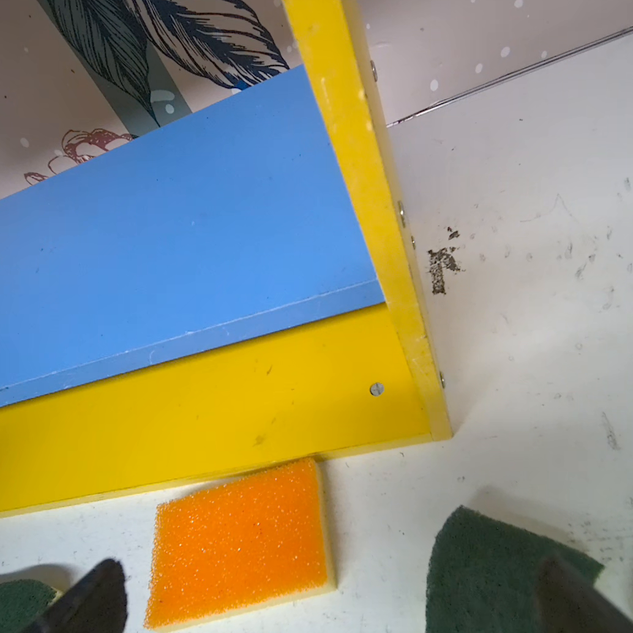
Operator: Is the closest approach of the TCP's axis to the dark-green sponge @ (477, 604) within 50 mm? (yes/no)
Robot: no
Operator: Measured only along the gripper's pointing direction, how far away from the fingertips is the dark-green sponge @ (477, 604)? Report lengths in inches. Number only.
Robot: 2.3
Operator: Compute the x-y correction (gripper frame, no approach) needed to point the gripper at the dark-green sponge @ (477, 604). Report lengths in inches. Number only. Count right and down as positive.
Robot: (2.6, 3.8)
